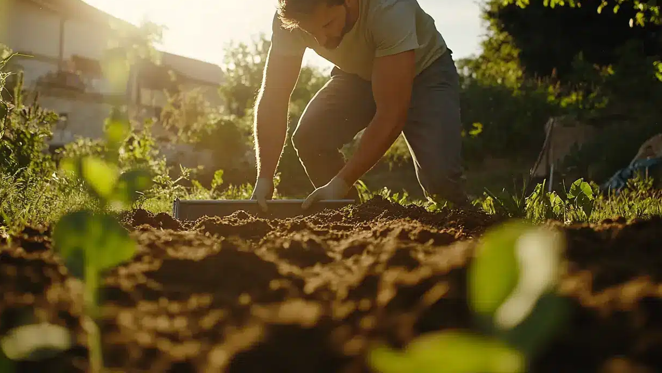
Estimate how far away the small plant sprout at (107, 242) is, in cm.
50.9
